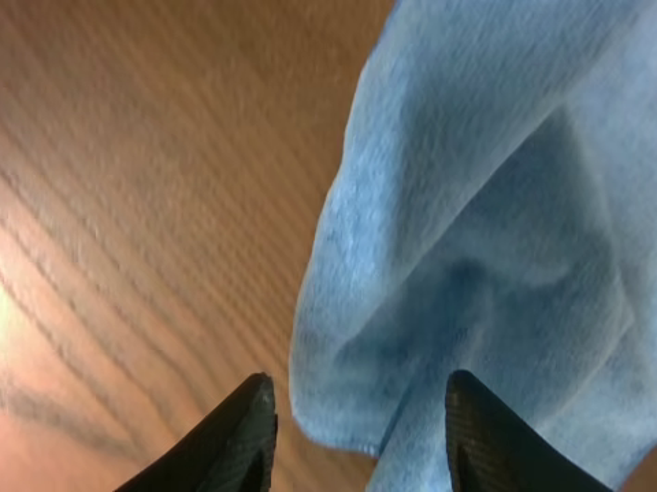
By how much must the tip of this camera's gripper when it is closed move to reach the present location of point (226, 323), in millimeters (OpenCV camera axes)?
(-39, -9, 54)

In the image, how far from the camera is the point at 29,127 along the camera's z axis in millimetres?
129

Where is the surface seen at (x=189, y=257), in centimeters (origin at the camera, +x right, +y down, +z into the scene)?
(-4.4, 0.4, 14.4)

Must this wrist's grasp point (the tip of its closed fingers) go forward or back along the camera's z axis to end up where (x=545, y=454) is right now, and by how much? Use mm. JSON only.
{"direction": "back", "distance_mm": 35}

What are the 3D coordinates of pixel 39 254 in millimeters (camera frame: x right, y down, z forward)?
(-83, 3, 132)

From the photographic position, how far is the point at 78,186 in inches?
5.24

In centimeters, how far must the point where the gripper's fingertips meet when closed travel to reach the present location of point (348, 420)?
7.2

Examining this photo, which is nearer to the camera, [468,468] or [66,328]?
[468,468]

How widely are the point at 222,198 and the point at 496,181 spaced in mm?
95

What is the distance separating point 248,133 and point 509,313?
0.113 meters

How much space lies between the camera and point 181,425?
14.9 cm

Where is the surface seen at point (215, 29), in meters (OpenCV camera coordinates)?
(-0.035, -0.067, 0.138)

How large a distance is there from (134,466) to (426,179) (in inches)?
5.27

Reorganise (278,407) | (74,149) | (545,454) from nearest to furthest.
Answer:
(545,454) < (74,149) < (278,407)

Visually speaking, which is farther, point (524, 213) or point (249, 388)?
point (524, 213)

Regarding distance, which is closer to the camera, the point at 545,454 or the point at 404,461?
the point at 545,454

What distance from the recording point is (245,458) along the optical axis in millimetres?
75

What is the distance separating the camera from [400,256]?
0.495 feet

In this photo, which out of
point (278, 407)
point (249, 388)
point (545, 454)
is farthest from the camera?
point (278, 407)

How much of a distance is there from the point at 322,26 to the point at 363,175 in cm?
5.1

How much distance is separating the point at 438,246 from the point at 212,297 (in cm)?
7.9

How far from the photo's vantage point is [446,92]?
0.146m

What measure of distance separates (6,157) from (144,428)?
9.1 cm

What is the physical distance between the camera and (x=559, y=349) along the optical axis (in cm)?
15.8

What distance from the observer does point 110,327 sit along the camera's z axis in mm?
140

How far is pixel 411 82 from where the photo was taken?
14.4 cm

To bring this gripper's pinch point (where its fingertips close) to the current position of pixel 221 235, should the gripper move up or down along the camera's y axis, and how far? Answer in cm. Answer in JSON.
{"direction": "up", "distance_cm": 3.8}
